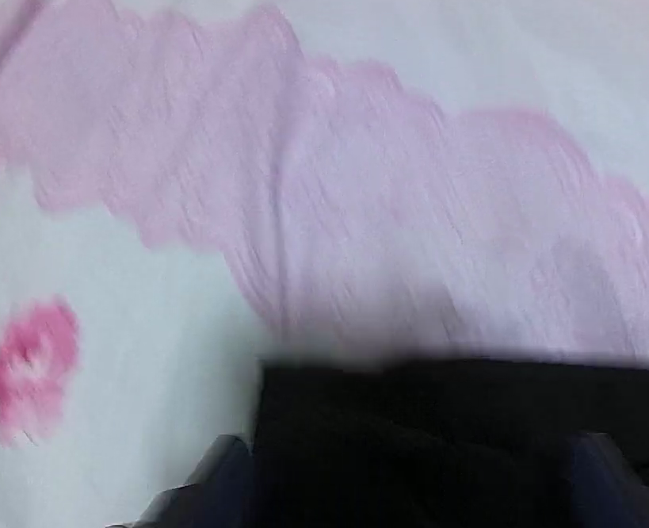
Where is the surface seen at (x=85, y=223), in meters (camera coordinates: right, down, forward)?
(-0.119, -0.022, 0.221)

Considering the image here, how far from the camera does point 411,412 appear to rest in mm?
167

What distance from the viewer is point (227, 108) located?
0.22m

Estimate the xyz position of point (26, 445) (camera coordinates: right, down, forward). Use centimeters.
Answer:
(-15.1, 8.2, 19.6)

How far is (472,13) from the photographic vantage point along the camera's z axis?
0.21 meters

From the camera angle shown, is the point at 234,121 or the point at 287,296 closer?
the point at 287,296

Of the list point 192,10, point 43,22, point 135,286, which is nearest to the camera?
point 135,286

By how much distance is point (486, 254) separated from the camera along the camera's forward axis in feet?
0.60

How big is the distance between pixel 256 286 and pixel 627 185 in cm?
16.0

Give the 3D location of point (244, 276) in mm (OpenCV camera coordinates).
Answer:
(-33, 5, 199)

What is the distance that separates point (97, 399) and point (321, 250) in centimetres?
11.9

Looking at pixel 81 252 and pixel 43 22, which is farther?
pixel 43 22

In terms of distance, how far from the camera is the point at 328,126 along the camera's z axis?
0.21m

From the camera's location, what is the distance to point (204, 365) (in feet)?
0.63

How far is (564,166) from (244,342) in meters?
0.15

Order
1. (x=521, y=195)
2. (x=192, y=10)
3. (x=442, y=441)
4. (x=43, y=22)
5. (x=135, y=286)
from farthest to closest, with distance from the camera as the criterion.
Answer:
(x=43, y=22) > (x=192, y=10) > (x=135, y=286) > (x=521, y=195) > (x=442, y=441)

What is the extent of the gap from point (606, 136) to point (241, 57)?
6.88 inches

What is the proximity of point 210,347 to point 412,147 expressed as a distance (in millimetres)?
116

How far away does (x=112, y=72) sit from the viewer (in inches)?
9.60

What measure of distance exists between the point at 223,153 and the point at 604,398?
189 millimetres

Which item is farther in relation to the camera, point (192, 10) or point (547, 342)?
point (192, 10)

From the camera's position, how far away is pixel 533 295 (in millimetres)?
175

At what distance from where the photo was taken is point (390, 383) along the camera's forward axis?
173 mm
